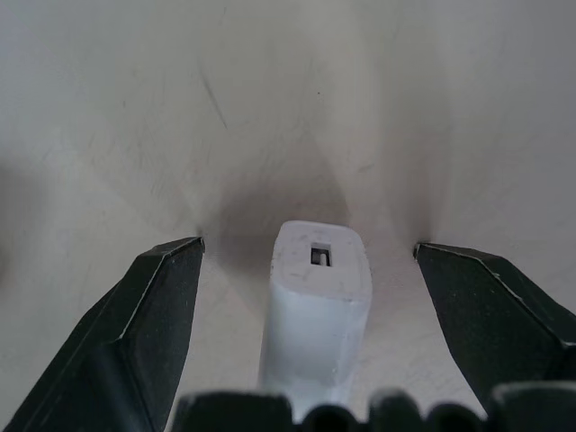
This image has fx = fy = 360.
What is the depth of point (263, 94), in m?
0.095
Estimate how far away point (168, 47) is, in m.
0.092
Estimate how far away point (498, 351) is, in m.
0.070
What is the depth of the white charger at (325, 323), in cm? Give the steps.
Physical size: about 2.1 cm
Edge pixels: (267, 317), (363, 328)
Size in pixels = sqrt((363 - 267)^2 + (328 - 317)^2) = 97 px
Depth = focal length * physical size / size in pixels = 360 * 2.1 / 97 = 7.8 cm
